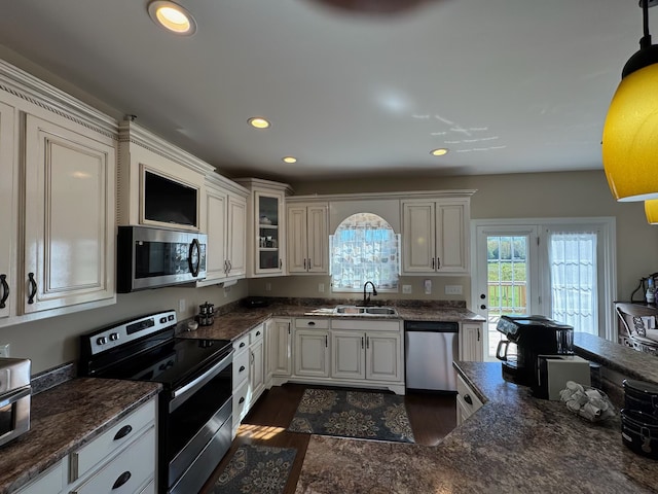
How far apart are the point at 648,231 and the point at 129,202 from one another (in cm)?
520

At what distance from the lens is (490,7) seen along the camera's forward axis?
3.69 ft

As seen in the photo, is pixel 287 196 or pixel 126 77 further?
pixel 287 196

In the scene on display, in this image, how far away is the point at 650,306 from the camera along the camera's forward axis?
307cm

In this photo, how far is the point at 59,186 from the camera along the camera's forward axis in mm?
1278

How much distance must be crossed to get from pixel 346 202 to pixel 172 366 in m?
2.55

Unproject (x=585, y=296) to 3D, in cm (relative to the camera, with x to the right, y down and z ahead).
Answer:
(314, 61, 346)

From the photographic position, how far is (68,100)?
129cm

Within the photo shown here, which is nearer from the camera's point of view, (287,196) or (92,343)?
(92,343)

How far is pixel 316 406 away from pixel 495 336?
2.39 m

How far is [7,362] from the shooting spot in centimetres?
103

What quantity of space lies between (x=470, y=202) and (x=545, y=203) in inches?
36.5

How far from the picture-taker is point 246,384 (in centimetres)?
260

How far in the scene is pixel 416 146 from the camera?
8.70 ft

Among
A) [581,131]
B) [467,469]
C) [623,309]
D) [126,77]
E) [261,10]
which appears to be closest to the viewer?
[467,469]

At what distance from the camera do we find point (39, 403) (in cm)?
131

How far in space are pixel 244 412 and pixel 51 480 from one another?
1744 millimetres

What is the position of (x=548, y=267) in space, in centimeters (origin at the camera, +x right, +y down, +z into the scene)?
(270, 25, 347)

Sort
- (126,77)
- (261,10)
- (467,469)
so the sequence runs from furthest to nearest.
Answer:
(126,77) → (261,10) → (467,469)

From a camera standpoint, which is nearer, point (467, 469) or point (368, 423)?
point (467, 469)

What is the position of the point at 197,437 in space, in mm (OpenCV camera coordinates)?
(-817, 1189, 1760)

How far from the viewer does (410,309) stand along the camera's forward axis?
11.6 ft

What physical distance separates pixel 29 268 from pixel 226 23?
1307mm
